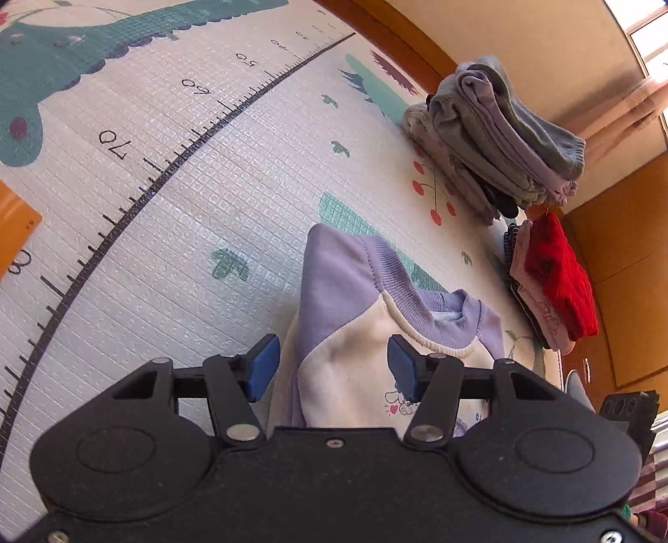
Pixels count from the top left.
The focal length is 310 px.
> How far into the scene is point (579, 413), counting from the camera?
5.4 cm
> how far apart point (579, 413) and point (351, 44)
71.9 cm
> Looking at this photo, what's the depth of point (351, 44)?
54.7 cm
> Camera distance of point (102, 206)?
14.1 cm
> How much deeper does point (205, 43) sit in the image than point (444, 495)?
21.4 cm
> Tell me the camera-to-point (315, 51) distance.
41.0 cm
